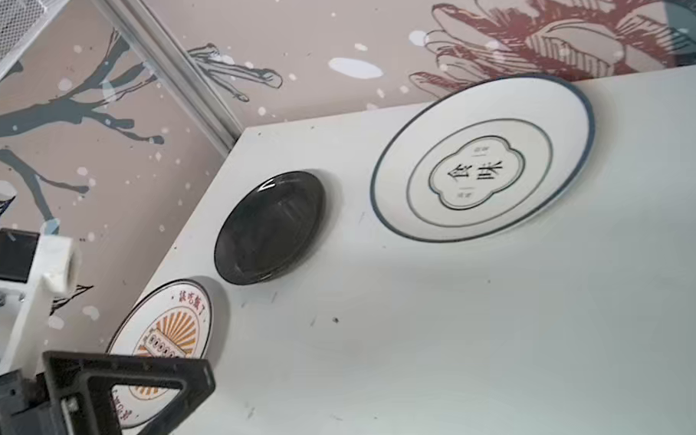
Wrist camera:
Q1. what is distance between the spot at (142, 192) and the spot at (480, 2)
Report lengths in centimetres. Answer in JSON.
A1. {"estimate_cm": 48.9}

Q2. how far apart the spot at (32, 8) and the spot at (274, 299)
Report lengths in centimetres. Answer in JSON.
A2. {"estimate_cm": 41.4}

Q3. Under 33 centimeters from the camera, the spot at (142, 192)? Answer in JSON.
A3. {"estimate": false}

